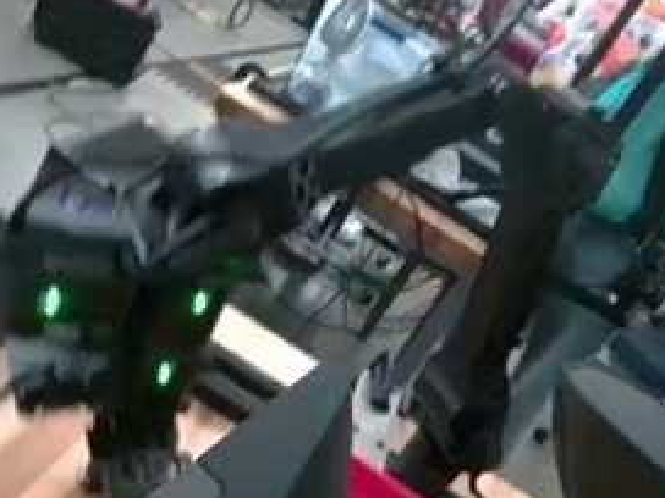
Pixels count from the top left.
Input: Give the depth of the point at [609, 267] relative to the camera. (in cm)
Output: 180.3 centimetres
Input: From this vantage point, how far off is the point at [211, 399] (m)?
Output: 0.731 metres
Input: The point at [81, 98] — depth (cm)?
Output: 370.6 centimetres
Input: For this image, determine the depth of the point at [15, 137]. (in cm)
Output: 310.0 centimetres
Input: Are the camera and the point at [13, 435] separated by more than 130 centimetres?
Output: No
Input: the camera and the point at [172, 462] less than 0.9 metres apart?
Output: Yes
